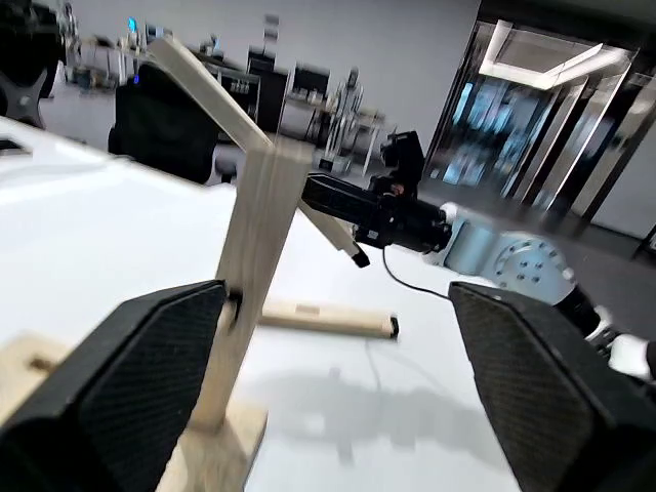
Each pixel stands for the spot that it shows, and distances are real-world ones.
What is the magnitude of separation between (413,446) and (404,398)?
54mm

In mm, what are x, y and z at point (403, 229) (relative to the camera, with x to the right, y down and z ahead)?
(61, -34, 273)

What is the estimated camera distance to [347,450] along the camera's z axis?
285mm

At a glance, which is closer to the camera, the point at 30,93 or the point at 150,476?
the point at 150,476

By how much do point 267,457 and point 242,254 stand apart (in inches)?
7.12

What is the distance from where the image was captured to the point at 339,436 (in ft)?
0.965

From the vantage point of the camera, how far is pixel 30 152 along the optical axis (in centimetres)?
70.8

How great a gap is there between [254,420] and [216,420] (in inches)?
1.27

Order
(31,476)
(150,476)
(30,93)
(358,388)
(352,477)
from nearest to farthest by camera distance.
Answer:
(31,476) → (150,476) → (352,477) → (358,388) → (30,93)

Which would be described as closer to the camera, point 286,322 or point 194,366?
point 194,366

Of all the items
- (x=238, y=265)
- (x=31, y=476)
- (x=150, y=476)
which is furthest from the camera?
(x=238, y=265)

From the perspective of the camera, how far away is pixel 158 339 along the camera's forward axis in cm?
6.3

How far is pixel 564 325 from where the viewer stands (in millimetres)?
62

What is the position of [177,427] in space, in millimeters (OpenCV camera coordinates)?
(-37, 37, 73)

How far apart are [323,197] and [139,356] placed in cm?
20.9

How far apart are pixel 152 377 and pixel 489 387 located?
0.244ft

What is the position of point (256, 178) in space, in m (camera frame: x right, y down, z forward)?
(-0.045, -0.052, 0.181)

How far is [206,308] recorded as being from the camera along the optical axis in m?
0.084

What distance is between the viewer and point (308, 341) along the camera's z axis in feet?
1.275

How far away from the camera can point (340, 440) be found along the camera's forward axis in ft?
0.956

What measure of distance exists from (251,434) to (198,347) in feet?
0.664

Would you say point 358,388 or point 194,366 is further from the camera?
point 358,388

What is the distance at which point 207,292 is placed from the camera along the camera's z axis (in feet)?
0.278
